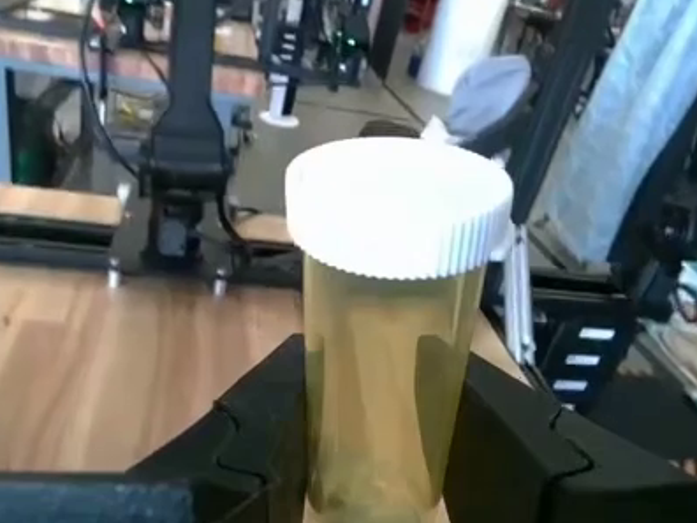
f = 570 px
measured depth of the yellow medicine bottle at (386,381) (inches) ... 3.0
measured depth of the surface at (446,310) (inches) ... 2.9
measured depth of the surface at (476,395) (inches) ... 3.1
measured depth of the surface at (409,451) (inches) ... 3.3
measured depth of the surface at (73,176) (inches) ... 87.5
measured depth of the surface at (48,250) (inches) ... 22.1
